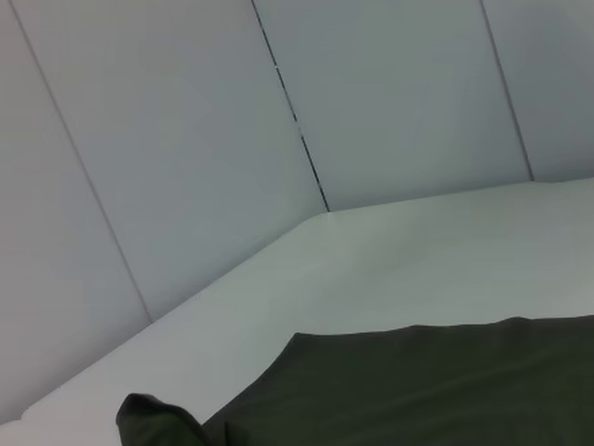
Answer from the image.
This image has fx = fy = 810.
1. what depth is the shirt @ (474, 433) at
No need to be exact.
56 cm
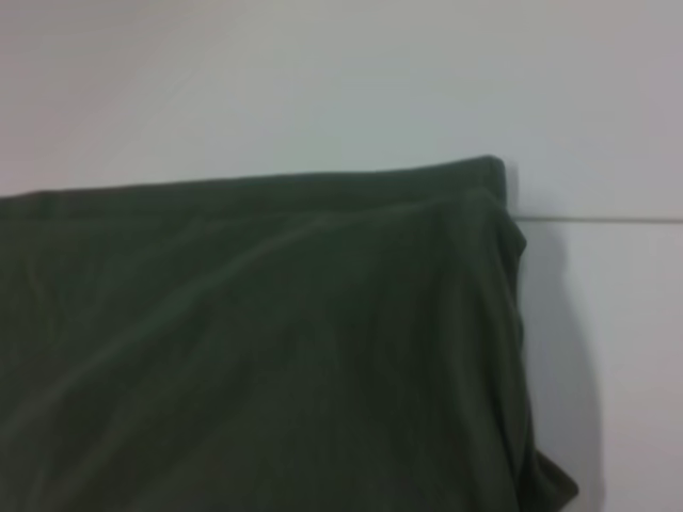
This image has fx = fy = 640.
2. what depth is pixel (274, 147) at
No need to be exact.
40 cm
